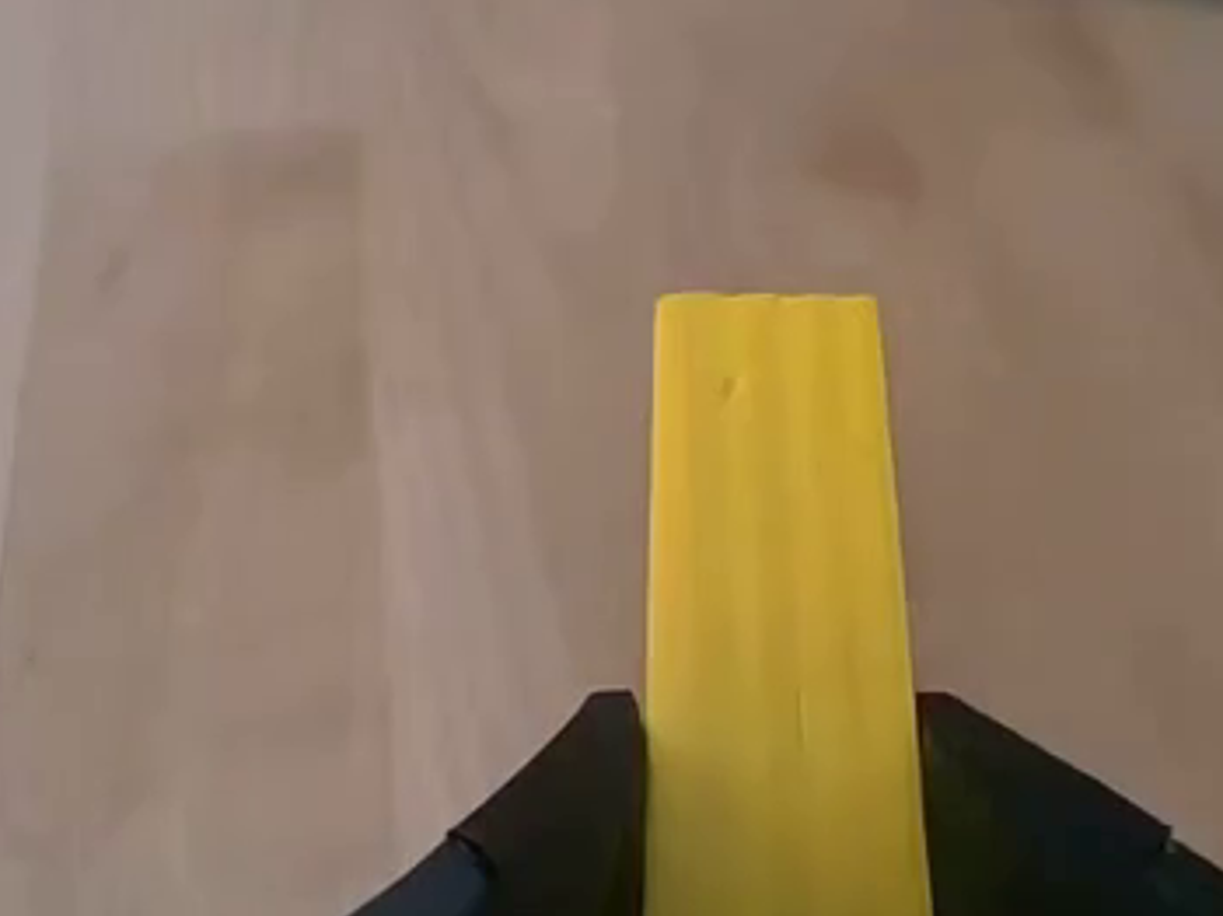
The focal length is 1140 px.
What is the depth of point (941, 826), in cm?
9.0
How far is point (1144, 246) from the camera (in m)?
0.188
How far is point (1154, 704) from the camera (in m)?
0.145
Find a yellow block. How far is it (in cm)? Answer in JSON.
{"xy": [787, 903], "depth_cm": 9.0}
